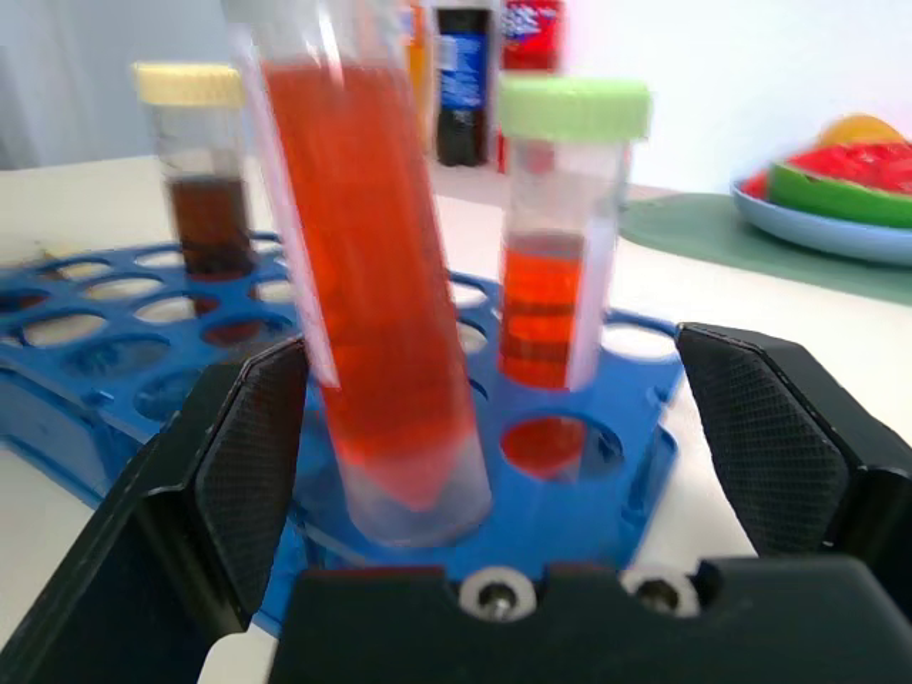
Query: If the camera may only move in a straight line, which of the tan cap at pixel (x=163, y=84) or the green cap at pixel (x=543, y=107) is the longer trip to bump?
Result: the tan cap
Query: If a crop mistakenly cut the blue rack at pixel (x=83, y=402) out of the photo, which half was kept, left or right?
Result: right
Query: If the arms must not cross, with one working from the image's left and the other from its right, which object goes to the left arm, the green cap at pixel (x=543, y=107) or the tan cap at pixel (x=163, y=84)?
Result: the tan cap
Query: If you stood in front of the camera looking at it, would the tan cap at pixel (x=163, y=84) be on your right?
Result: yes
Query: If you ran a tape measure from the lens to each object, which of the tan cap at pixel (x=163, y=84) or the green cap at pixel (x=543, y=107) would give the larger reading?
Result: the tan cap
